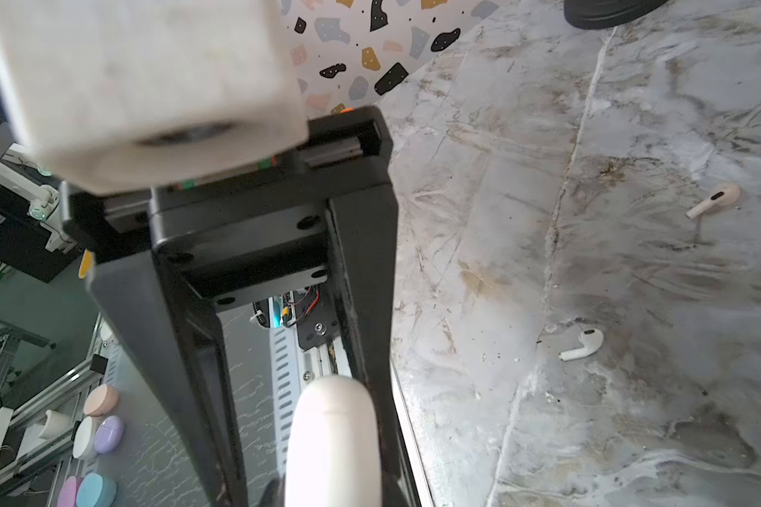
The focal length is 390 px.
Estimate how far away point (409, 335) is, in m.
0.384
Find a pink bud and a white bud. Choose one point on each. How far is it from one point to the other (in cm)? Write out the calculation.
Pink bud: at (714, 199), depth: about 28.2 cm
White bud: at (588, 341), depth: about 28.7 cm
Difference across the image: about 13.1 cm
Depth difference = 28.7 - 28.2 = 0.5 cm
Distance = sqrt(difference across the image^2 + depth difference^2) = sqrt(13.1^2 + 0.5^2) = 13.1 cm
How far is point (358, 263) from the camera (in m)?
0.115
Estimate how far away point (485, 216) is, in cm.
39.9
